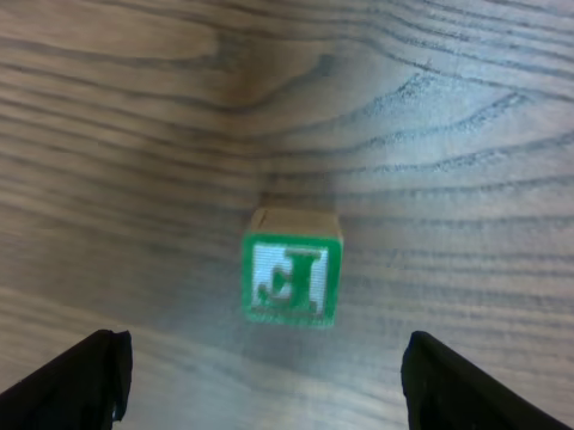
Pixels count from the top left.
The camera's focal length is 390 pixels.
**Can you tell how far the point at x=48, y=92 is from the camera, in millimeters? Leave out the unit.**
141

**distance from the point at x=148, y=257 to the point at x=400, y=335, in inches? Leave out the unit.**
4.1

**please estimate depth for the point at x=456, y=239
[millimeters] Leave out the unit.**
146

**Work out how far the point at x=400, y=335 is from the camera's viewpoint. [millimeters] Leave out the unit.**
157

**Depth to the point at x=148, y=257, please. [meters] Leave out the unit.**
0.155

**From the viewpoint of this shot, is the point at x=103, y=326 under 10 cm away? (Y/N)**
N

